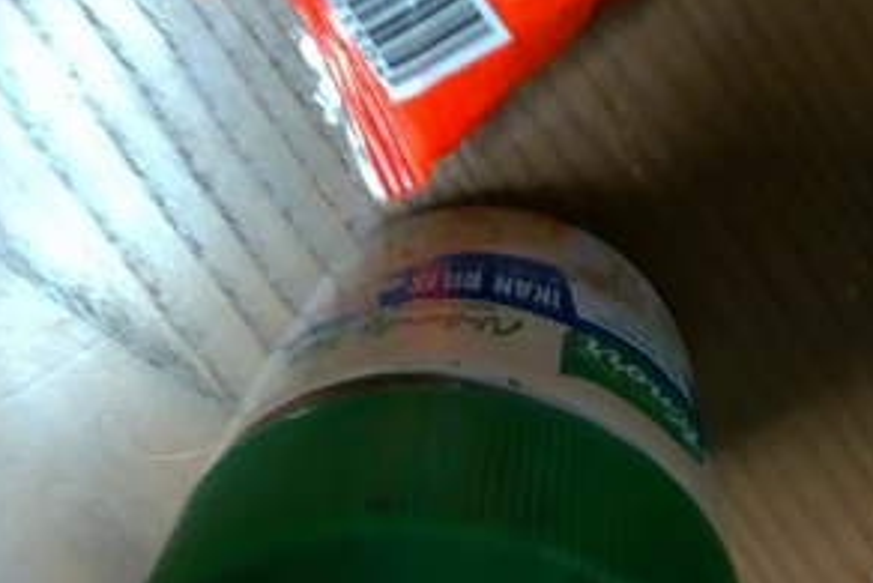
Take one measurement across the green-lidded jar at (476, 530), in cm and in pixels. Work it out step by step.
Actual size ~ 5.5 cm
Edge pixels: (174, 530), (716, 530)
Size in pixels = 716 - 174 = 542 px
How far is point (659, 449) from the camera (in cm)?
10.6
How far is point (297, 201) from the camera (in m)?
0.160
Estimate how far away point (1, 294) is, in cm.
17.5
